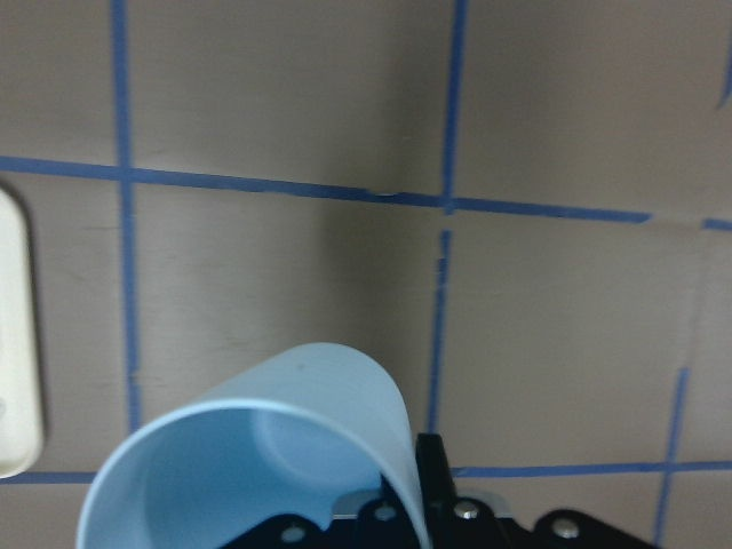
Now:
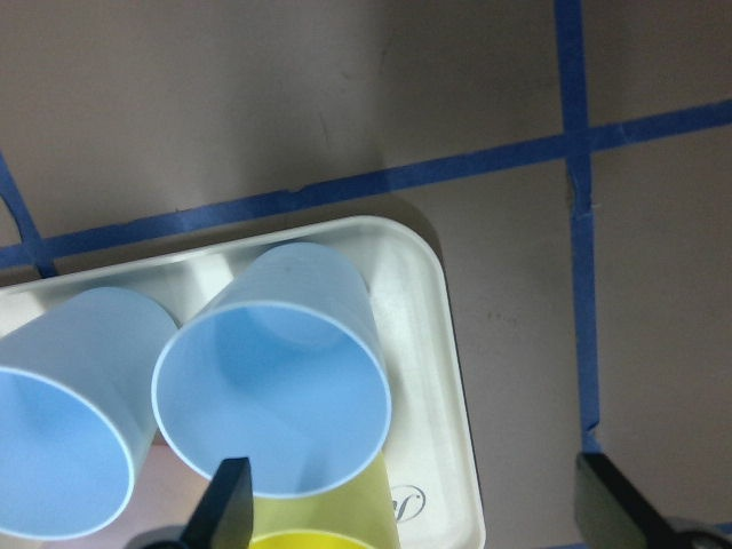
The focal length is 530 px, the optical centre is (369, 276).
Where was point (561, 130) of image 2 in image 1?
[121, 165]
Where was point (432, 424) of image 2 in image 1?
[10, 344]
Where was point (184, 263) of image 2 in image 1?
out of view
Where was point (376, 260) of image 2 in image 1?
out of view
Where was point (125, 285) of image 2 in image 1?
out of view
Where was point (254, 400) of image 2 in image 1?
out of view
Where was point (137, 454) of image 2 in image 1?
out of view
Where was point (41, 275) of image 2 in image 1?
out of view
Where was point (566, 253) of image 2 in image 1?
[119, 241]
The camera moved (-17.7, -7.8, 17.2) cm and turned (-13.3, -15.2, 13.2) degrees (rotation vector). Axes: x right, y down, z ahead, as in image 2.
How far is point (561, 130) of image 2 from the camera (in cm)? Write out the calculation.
In image 1: (121, 165)
Lens distortion: small
With the camera's turn undone = (121, 165) rotated by (13.3, 15.2, -13.2) degrees = (235, 89)
Shift in x = 235 - 561 = -326 px
Pixels from centre = 235 - 369 = -134 px
Depth = (focal length × move right - pixels from centre × move ahead) / shift = (530 × (-17.7) - (-134) × 17.2) / (-326) = (-9381 - (-2304.8)) / (-326) = -7076.2 / (-326) = 21.7 cm
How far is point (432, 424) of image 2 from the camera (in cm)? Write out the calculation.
In image 1: (10, 344)
Lens distortion: small
With the camera's turn undone = (10, 344) rotated by (13.3, 15.2, -13.2) degrees = (198, 275)
Shift in x = 198 - 432 = -234 px
Pixels from centre = 198 - 369 = -171 px
Depth = (focal length × move right - pixels from centre × move ahead) / shift = (530 × (-17.7) - (-171) × 17.2) / (-234) = (-9381 - (-2941.2)) / (-234) = -6439.8 / (-234) = 27.5 cm
